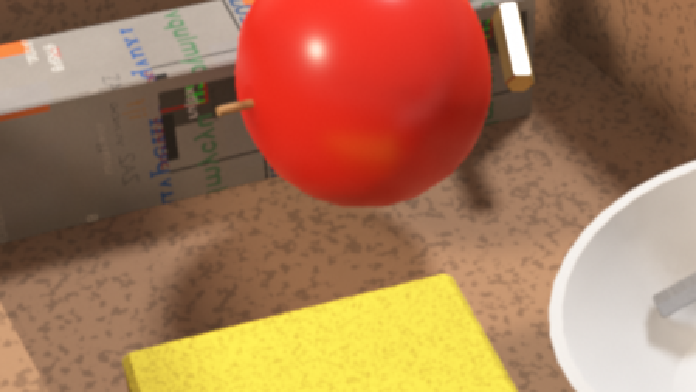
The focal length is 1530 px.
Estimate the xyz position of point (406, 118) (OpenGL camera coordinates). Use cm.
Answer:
(1.6, 2.1, -40.9)

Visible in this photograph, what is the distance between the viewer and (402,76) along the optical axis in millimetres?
406

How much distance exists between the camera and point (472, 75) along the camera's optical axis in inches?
16.49

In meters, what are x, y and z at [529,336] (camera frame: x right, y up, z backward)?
(0.052, -0.040, -0.436)

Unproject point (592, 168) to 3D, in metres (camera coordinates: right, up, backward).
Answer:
(0.080, 0.009, -0.496)

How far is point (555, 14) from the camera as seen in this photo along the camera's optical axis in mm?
556

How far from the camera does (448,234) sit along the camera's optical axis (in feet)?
1.55

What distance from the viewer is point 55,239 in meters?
0.48

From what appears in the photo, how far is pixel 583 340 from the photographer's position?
14.59 inches

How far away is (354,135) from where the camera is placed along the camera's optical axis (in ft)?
1.34

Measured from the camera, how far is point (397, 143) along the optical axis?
1.350ft

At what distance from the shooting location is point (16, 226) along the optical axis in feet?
1.56
